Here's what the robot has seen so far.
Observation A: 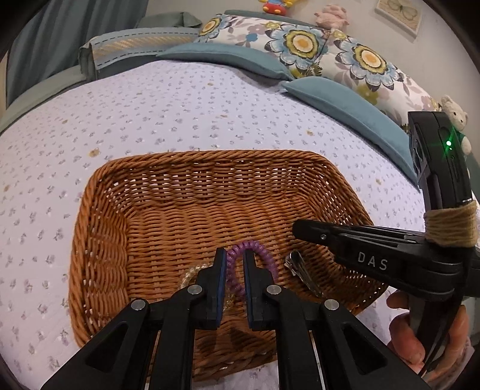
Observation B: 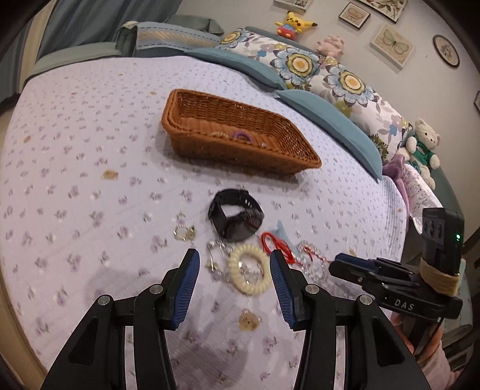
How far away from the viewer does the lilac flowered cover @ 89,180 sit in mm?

It's 170 mm away.

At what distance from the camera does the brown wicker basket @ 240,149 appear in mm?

260 mm, roughly.

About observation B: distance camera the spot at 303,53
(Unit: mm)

797 mm, roughly.

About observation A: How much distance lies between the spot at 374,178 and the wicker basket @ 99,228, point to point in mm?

approx 547 mm

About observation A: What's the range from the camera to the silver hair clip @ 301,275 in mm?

172 mm from the camera.

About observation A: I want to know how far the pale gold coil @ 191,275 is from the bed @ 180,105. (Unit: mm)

Best guess: 382 mm.

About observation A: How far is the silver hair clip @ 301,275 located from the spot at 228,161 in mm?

Estimated: 142 mm.

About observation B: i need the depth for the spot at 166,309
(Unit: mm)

Depth: 66 mm.

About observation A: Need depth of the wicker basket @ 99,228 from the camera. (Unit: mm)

Approximately 126 mm.

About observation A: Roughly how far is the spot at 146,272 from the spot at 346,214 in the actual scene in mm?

About 229 mm, straight-line.

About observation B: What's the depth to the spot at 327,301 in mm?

I'd say 65 mm.

